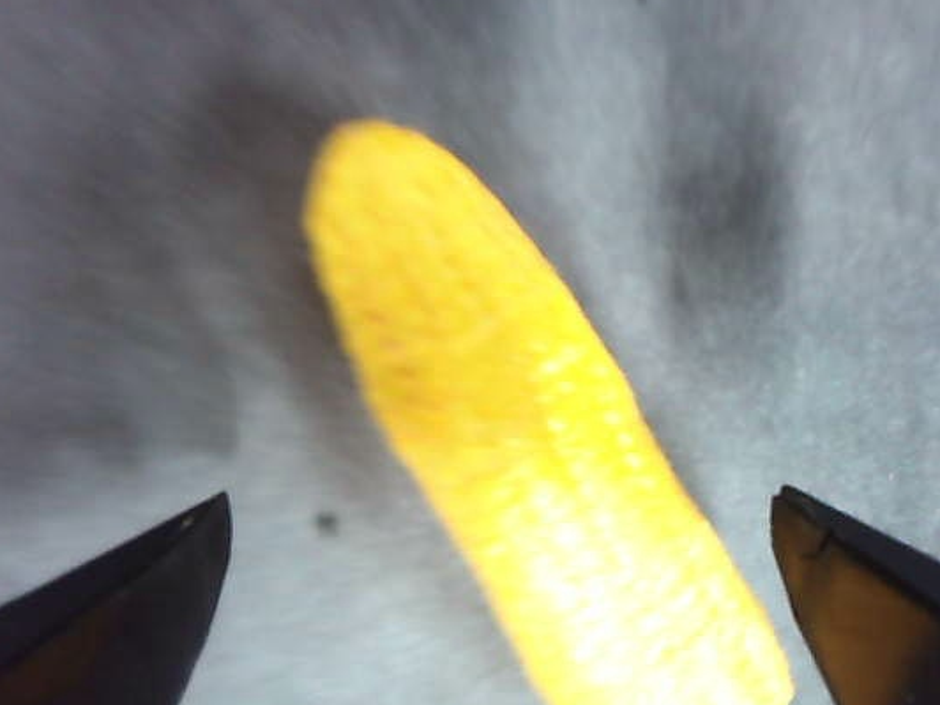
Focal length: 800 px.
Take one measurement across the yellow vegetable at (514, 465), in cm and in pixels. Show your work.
Physical span ≈ 3.7 cm
Edges: (436, 512), (631, 396)
Span in pixels = √((631 − 436)² + (512 − 396)²) = 227 px
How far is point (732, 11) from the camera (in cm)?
16.5
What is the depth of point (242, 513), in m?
0.147
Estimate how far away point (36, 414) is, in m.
0.136
